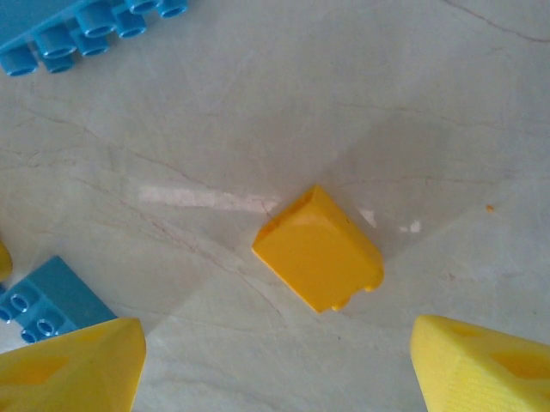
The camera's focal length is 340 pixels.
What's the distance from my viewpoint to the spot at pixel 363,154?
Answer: 117 mm
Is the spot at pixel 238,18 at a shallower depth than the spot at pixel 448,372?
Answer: no
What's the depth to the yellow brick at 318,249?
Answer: 119 mm
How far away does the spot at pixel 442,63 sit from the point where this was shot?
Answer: 101 mm
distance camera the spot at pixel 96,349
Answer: 72 mm
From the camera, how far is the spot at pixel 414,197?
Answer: 119 mm
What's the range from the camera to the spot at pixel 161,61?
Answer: 117 mm
